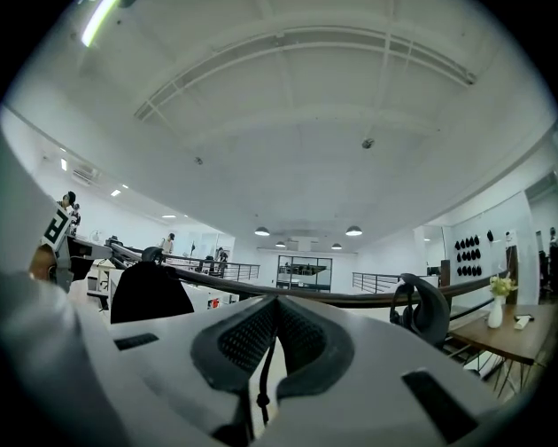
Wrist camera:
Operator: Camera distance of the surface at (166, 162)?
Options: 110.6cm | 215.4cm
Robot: 215.4cm
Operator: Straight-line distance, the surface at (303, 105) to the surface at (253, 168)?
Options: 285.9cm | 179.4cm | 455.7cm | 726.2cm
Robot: 179.4cm
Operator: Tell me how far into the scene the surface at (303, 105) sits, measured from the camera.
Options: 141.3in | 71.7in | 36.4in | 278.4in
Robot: 71.7in
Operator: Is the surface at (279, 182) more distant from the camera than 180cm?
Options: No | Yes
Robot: Yes
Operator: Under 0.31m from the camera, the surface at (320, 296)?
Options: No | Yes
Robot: No
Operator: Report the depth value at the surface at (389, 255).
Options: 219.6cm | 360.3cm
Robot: 360.3cm
